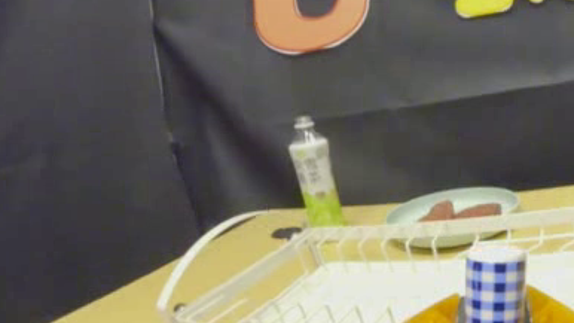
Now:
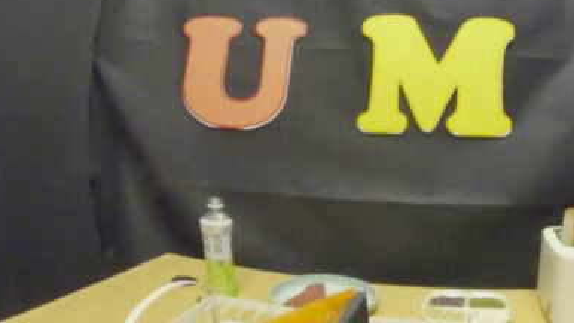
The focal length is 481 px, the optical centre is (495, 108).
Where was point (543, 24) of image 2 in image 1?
out of view
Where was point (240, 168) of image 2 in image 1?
[333, 93]
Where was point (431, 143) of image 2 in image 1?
[546, 14]
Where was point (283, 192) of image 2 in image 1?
[386, 107]
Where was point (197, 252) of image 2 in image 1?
[297, 194]
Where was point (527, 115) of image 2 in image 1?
out of view
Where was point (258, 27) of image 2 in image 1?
out of view
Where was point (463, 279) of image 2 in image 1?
out of view
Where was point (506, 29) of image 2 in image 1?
out of view
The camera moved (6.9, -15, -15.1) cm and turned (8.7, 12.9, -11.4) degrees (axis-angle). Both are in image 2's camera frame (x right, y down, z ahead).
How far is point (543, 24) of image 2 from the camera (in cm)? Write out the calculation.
In image 1: out of view, so can't triangulate
Depth ≈ 114.4 cm
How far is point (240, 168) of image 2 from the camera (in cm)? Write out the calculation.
In image 1: (333, 93)
Lens distortion: too large to triangulate
Depth ≈ 99.3 cm
